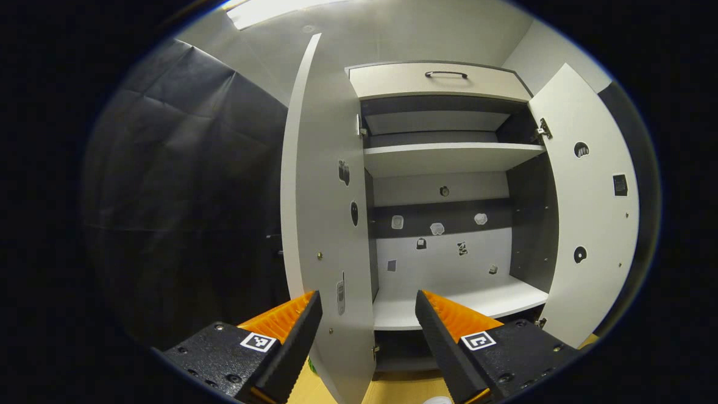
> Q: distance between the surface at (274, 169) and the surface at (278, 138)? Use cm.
About 21.5 centimeters
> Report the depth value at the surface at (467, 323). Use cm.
About 8.1 centimeters
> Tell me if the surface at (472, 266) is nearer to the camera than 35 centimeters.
No
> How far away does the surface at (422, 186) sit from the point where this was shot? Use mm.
About 655 millimeters
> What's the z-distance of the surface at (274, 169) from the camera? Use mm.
About 946 millimeters
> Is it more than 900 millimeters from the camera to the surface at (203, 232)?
No
